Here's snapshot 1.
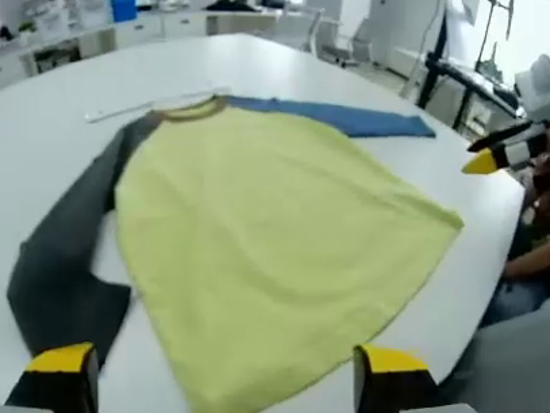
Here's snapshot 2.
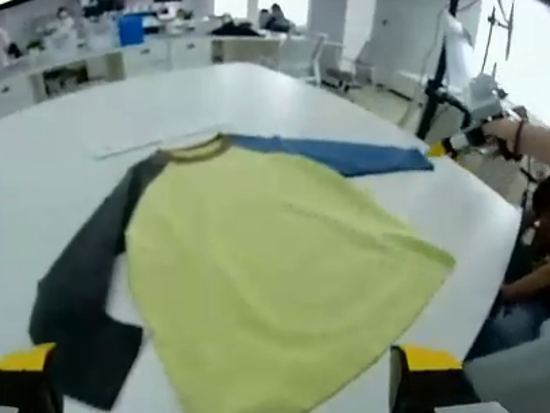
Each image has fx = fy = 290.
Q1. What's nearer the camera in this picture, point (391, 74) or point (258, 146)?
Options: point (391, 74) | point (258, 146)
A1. point (258, 146)

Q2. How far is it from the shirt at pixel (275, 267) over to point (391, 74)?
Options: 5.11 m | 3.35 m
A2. 5.11 m

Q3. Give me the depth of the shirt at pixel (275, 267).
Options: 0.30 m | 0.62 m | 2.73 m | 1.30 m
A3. 0.30 m

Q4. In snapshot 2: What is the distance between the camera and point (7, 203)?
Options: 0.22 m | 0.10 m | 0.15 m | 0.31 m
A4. 0.31 m

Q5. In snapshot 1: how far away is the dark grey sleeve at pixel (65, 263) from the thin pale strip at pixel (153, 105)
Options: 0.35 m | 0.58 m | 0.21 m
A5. 0.35 m

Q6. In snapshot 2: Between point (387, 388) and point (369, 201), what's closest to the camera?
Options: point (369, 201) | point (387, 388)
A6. point (387, 388)

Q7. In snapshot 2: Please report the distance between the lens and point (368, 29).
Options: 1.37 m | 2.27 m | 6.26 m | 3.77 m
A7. 3.77 m

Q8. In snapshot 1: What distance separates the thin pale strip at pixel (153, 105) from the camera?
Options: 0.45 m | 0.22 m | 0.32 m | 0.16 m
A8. 0.45 m

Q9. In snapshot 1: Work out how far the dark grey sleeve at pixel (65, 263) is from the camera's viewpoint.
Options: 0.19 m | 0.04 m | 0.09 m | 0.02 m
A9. 0.19 m

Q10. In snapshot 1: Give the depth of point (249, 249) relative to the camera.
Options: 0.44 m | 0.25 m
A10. 0.25 m

